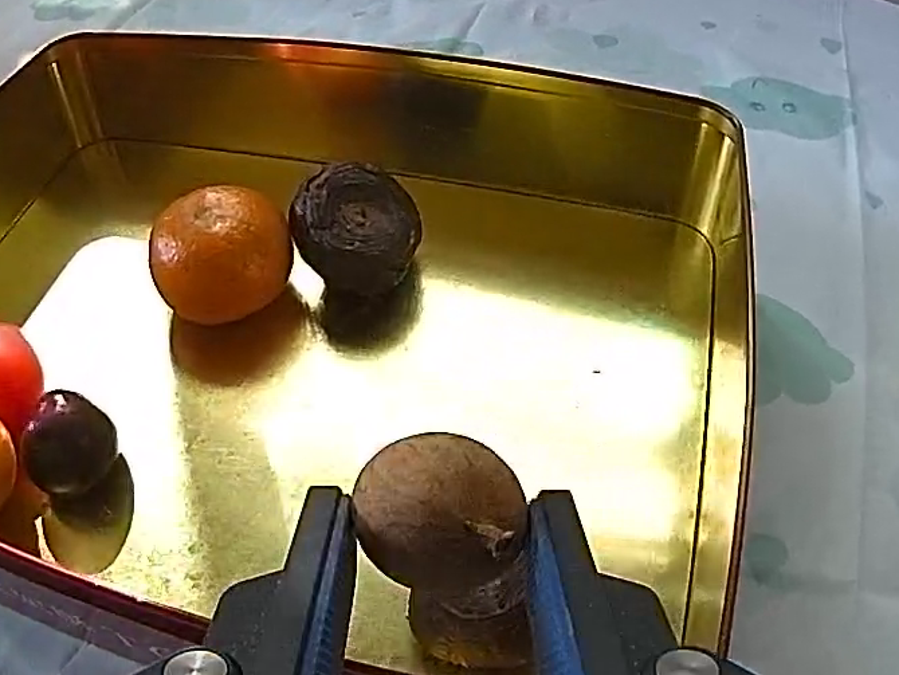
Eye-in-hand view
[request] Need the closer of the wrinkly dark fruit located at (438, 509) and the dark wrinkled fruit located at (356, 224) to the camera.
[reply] wrinkly dark fruit
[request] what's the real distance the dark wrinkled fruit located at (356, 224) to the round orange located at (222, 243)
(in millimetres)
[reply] 38
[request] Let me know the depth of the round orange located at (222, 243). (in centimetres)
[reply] 22
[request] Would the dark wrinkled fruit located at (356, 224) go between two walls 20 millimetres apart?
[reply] No.
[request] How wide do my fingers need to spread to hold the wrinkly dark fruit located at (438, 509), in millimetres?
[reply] 24
